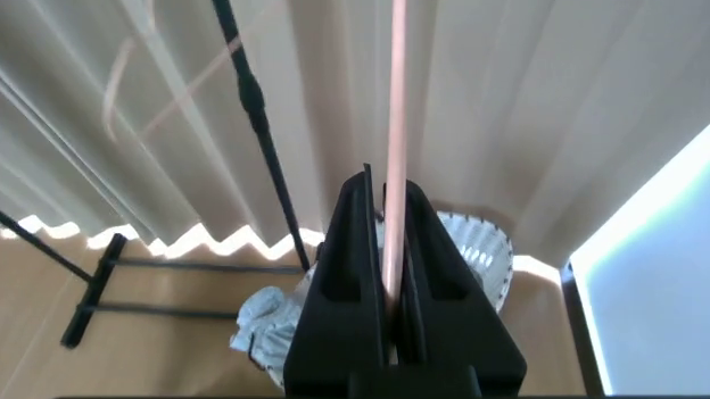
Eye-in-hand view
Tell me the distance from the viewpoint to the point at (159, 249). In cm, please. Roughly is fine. 125 cm.
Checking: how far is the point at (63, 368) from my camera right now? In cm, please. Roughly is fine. 106 cm.
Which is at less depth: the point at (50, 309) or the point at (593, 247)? The point at (593, 247).
